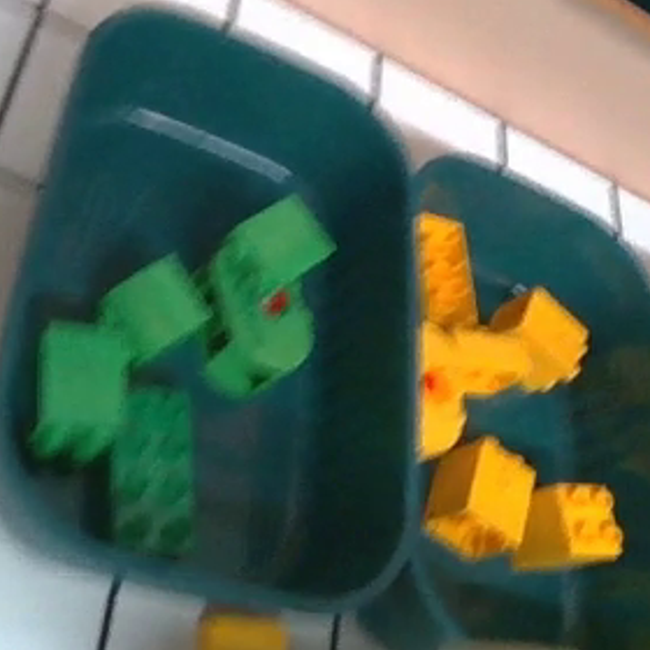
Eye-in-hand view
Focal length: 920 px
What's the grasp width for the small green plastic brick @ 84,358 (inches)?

1.3 in

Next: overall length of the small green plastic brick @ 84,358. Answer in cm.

5.2 cm

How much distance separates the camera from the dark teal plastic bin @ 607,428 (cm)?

47.1 cm

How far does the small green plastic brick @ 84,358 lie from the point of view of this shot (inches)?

13.5 in

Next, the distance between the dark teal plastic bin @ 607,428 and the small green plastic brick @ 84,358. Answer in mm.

287 mm

